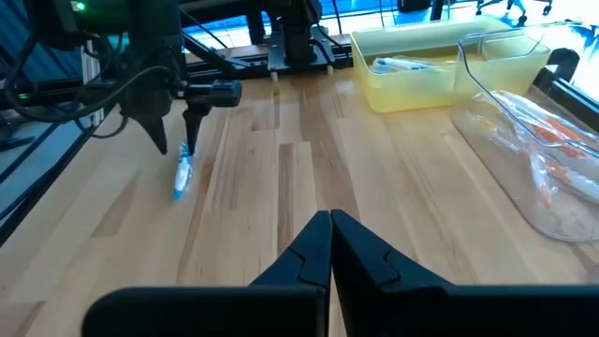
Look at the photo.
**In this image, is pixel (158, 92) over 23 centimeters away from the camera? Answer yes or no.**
yes

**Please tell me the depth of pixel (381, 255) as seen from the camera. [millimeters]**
Roughly 70 millimeters from the viewpoint.

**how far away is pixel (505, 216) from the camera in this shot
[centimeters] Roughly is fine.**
About 30 centimeters.

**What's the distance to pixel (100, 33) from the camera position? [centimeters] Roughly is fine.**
Pixel (100, 33) sits about 29 centimeters away.

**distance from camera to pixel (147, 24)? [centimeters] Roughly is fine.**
Maybe 31 centimeters.

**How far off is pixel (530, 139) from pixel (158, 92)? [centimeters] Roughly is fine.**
About 42 centimeters, straight-line.

